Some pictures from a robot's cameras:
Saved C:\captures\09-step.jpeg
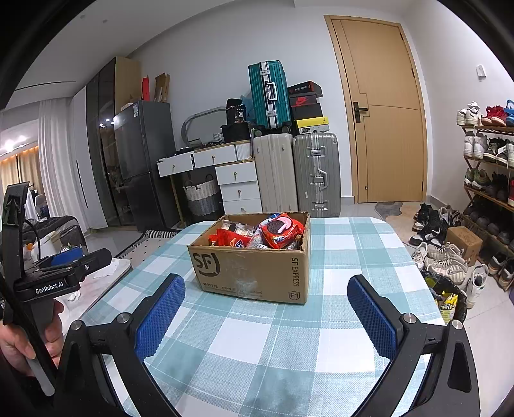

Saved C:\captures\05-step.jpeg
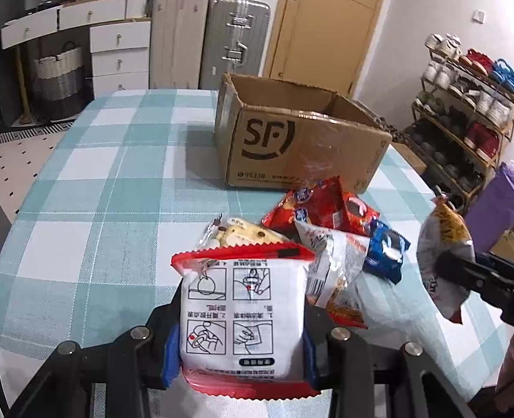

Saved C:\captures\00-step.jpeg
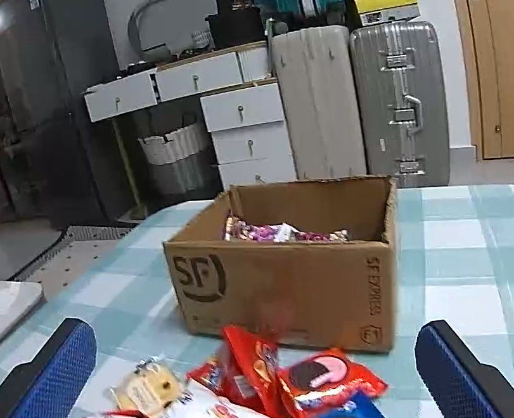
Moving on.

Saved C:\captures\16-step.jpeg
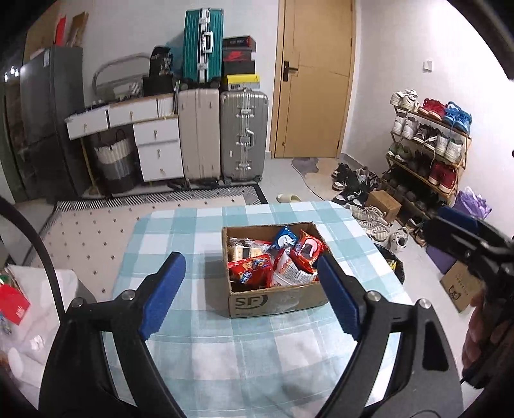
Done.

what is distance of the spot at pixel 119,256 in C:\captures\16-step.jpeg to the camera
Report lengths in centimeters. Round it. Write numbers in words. ninety-eight centimetres
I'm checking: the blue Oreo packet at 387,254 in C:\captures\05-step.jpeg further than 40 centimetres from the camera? nope
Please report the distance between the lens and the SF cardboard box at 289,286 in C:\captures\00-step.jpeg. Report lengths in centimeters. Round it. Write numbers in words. thirty-two centimetres
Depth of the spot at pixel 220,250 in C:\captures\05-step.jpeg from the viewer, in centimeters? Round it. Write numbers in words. ten centimetres
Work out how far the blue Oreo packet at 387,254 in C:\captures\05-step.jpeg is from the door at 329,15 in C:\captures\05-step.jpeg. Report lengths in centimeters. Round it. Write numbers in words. two hundred thirty centimetres
